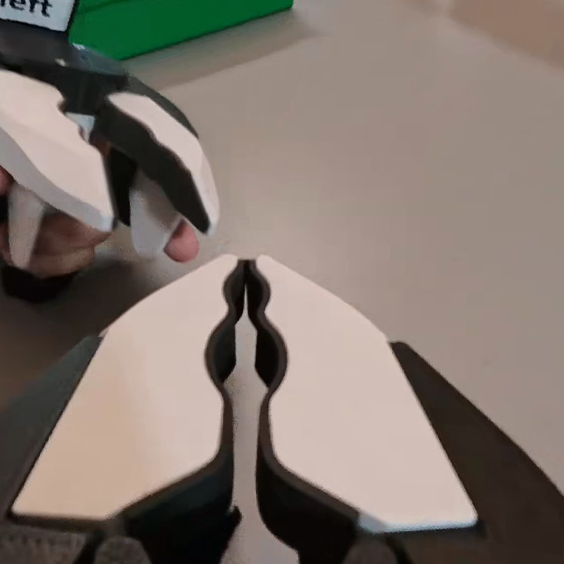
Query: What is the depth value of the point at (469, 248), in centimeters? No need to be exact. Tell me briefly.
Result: Along the camera's viewing axis, the point at (469, 248) is 27 centimeters out.
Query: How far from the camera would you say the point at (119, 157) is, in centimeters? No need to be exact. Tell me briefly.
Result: From the viewpoint of this photo, the point at (119, 157) is 21 centimeters away.
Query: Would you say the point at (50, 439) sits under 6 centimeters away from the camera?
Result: no
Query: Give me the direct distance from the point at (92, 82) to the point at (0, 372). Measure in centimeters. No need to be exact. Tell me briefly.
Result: The estimated distance from the point at (0, 372) to the point at (92, 82) is 14 centimeters.
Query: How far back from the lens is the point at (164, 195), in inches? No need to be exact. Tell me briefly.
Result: In camera coordinates, the point at (164, 195) has a depth of 8 inches.
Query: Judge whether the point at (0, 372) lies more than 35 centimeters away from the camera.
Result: no
